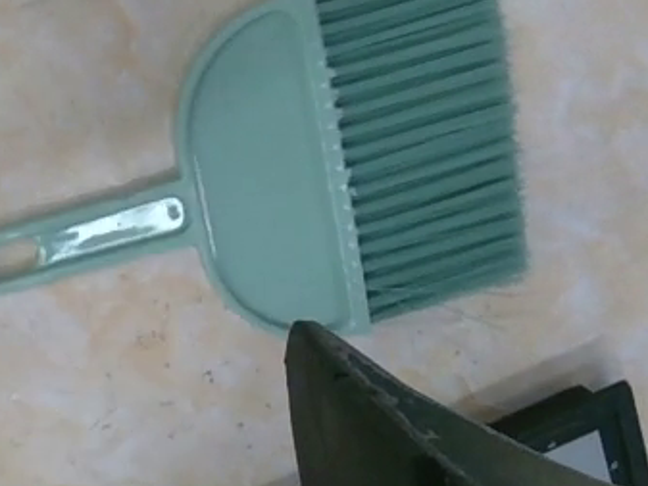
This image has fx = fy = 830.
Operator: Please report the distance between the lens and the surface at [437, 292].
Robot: Roughly 316 mm from the viewpoint.
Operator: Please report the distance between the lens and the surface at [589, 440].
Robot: Roughly 334 mm from the viewpoint.
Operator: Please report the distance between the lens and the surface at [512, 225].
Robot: Roughly 320 mm from the viewpoint.
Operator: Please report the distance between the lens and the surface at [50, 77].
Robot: Roughly 249 mm from the viewpoint.
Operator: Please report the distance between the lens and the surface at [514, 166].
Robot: Roughly 312 mm from the viewpoint.
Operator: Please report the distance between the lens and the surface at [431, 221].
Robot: Roughly 307 mm from the viewpoint.
